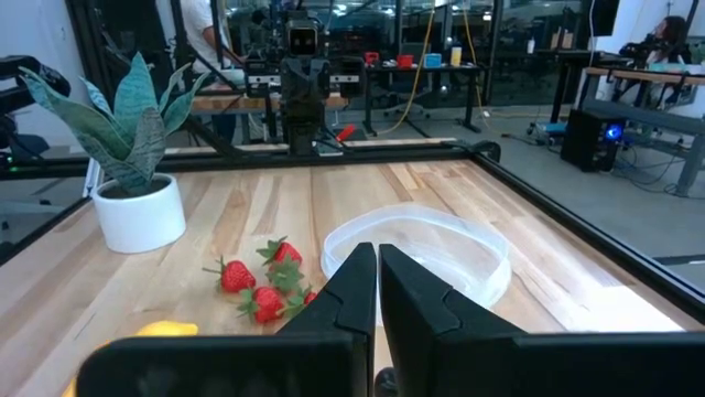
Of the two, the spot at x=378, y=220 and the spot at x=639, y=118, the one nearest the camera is the spot at x=378, y=220.
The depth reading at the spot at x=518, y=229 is 49.5 cm.
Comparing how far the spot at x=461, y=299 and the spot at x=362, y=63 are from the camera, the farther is the spot at x=362, y=63.
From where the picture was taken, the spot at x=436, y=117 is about 458.4 cm away.
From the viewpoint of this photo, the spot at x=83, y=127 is 39.3 cm away.
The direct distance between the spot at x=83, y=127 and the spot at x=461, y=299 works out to 46.4 cm.
